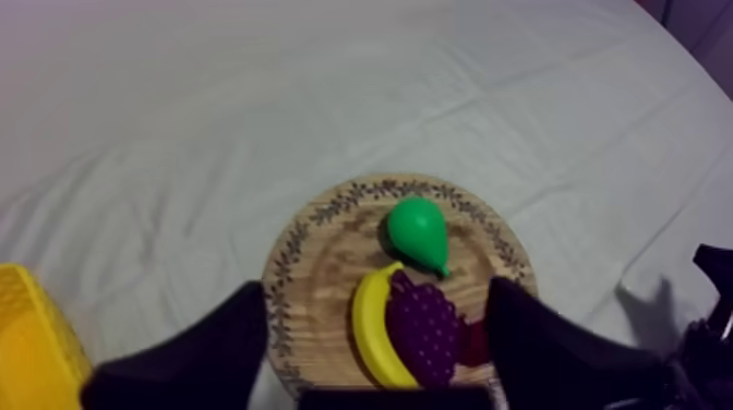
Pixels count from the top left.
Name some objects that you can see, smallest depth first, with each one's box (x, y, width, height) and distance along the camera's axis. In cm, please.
- yellow plastic basket: [0, 264, 91, 146]; 37.6 cm
- yellow toy banana: [352, 262, 66, 126]; 41.2 cm
- purple toy grapes: [386, 270, 79, 117]; 41.6 cm
- green toy pear: [387, 197, 61, 80]; 45.4 cm
- round wooden plate: [263, 174, 274, 223]; 47.2 cm

